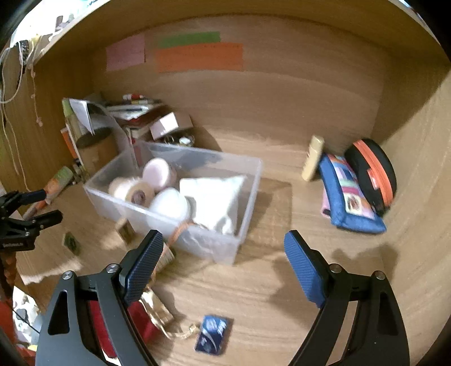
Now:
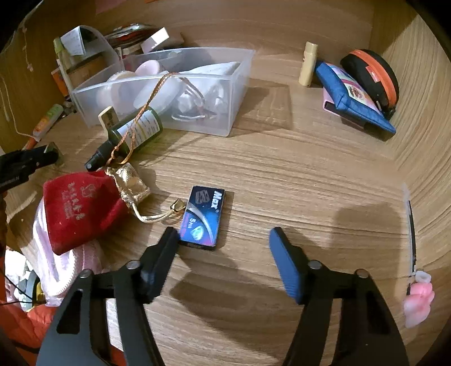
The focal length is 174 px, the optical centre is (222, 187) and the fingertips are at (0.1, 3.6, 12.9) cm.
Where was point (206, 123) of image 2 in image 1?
[214, 250]
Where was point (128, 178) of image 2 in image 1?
[153, 303]
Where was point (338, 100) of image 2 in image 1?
[334, 216]
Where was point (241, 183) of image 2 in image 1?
[240, 311]
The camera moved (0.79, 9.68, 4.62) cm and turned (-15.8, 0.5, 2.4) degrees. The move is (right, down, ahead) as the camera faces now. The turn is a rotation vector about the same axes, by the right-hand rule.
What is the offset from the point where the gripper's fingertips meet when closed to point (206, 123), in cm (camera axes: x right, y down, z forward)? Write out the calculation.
Same point in image 1: (214, 250)
Lens distortion: too large to triangulate
Estimated depth ≈ 18.0 cm
Right of the camera ≈ -1.7 cm
Down from the camera ≈ -7.0 cm
Offset = (right, down, depth) - fingertips = (-1.7, -7.0, 18.0) - (0.1, 3.6, 12.9) = (-1.8, -10.6, 5.1) cm
Would the fingertips close on that exact spot? no
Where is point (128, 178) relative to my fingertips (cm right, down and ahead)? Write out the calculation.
Same point in image 1: (153, 303)
Lens distortion: too large to triangulate
Estimated depth ≈ 13.7 cm
Right of the camera ≈ -8.3 cm
Down from the camera ≈ -0.8 cm
Offset = (right, down, depth) - fingertips = (-8.3, -0.8, 13.7) - (0.1, 3.6, 12.9) = (-8.4, -4.4, 0.8) cm
Would the fingertips close on that exact spot? no
